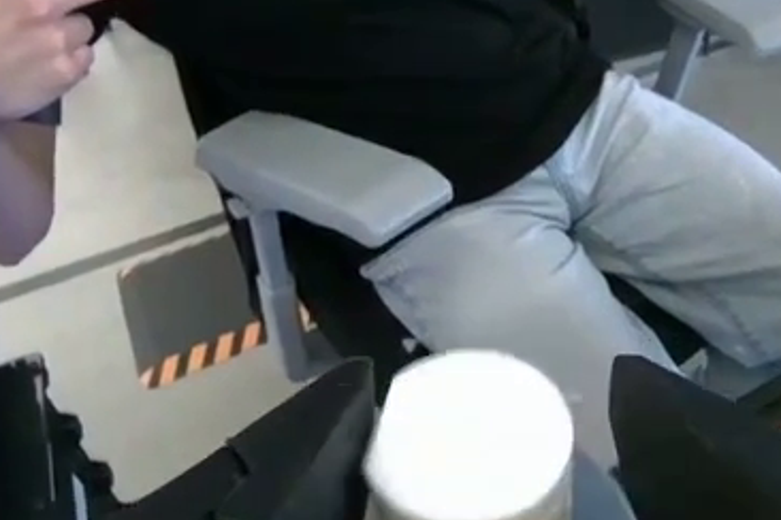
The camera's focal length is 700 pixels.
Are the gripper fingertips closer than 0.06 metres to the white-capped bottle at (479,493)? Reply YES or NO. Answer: YES
